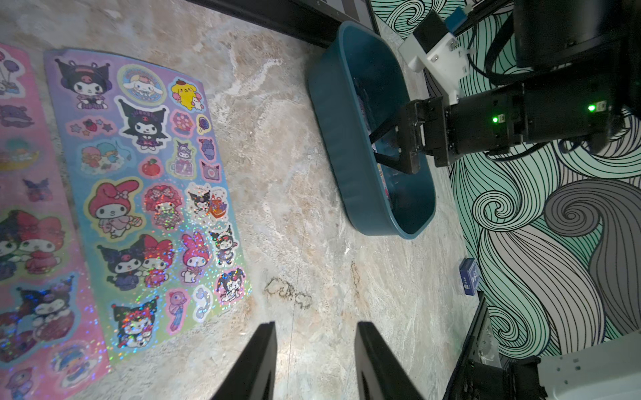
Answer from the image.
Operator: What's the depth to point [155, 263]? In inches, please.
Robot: 6 in
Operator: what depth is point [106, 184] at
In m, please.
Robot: 0.13 m
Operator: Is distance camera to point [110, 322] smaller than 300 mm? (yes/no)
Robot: Yes
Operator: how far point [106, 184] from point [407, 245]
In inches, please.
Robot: 16 in
